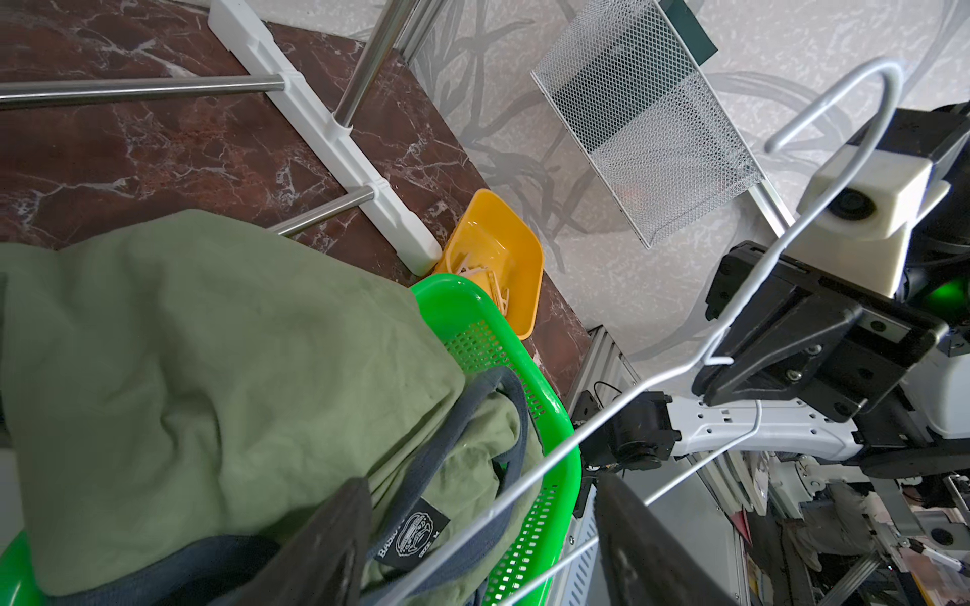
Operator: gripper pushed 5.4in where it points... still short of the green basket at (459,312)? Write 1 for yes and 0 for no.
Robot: 1
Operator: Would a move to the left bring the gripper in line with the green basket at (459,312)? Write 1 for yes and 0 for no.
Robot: 1
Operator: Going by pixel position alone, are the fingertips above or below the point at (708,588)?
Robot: above
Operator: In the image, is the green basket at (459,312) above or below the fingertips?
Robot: above
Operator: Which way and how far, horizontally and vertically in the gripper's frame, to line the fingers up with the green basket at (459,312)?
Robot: left: 1.0in, down: 4.0in
